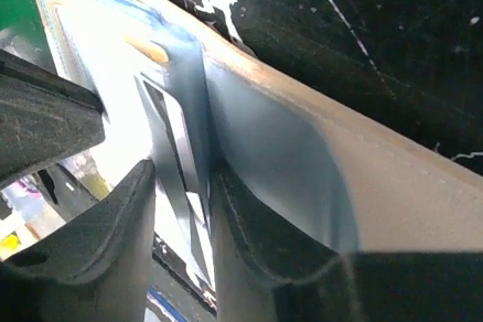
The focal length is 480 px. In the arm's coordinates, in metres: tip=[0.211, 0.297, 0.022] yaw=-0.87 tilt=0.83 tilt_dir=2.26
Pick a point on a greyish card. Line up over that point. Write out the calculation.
Greyish card: at (173, 133)
Going straight down, the gripper lands at: (181, 166)
Gap right in the image ≈ -0.001 m
Gap up in the image ≈ 0.018 m
Image right, in the arm's axes = (cos(yaw), sin(yaw)) = (cos(-0.87), sin(-0.87)) = (0.645, -0.764)
Image up, in the arm's axes = (-sin(yaw), cos(yaw)) = (0.764, 0.645)
Move = gap right × image right + gap up × image up = -0.001 × (0.645, -0.764) + 0.018 × (0.764, 0.645) = (0.013, 0.012) m
Target = tip + move = (0.211, 0.297) + (0.013, 0.012) = (0.224, 0.309) m
Distance to move = √(0.013² + 0.012²) = 0.018 m
Lined up already (within 0.02 m)? 0.018 < 0.02, so yes
